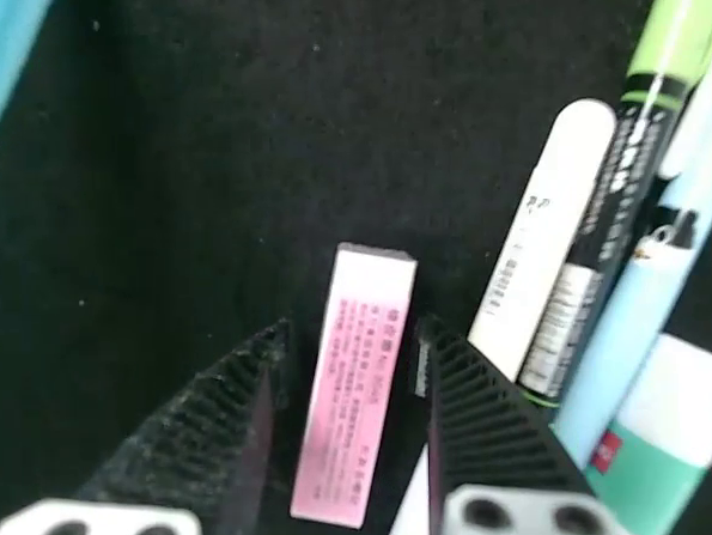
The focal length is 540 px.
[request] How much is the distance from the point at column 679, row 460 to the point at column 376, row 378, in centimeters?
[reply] 6 centimeters
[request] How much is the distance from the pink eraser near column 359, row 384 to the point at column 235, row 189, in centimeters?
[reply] 5 centimeters
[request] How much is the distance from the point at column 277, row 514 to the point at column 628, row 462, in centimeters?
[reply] 8 centimeters
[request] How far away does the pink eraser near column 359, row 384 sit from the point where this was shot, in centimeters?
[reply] 11 centimeters
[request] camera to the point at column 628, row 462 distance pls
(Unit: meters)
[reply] 0.12 meters
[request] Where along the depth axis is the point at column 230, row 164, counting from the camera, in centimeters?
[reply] 12 centimeters
